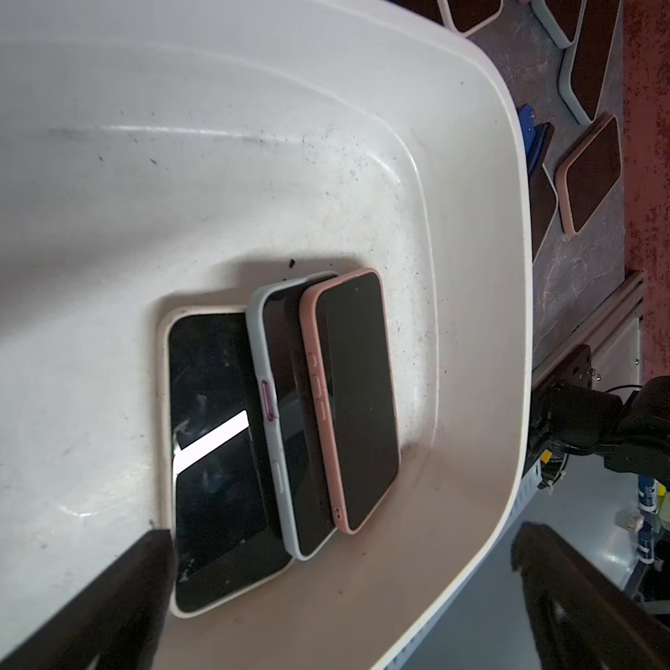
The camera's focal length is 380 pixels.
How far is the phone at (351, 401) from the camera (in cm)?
23.0
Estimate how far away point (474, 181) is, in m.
0.227
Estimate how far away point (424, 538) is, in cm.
24.9
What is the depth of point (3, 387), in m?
0.150
